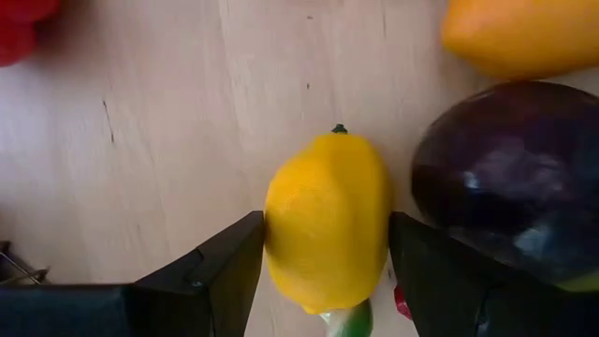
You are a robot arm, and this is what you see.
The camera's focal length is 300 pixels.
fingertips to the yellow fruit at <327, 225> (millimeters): 12
